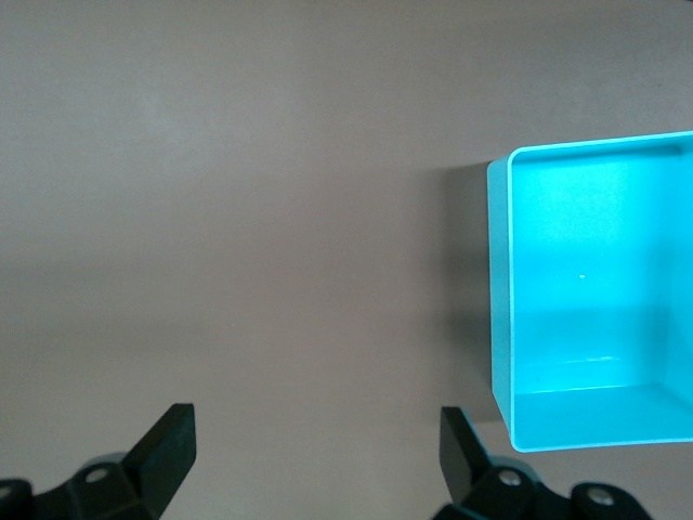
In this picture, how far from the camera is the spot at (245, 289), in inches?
20.7 inches
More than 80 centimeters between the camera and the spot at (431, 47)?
no
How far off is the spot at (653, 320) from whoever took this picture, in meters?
0.519 meters
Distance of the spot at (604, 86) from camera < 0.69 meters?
yes
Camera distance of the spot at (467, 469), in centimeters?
11.4 centimeters
